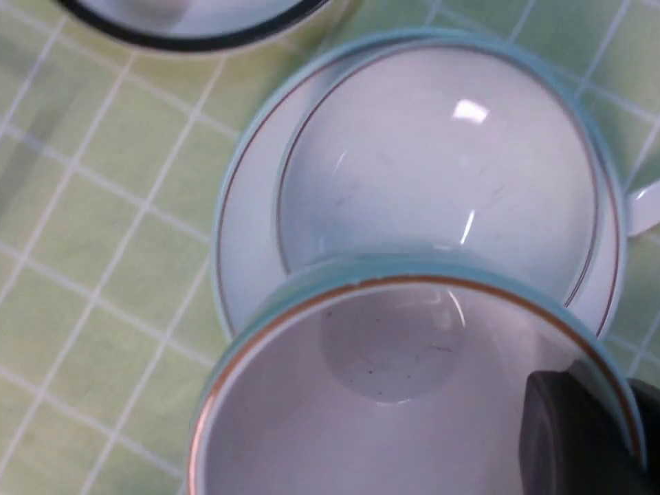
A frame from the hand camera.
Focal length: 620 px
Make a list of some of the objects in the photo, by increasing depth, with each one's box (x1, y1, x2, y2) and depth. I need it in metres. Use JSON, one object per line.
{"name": "white plate", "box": [212, 29, 624, 338], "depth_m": 0.261}
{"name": "white bowl", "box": [276, 38, 603, 302], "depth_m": 0.270}

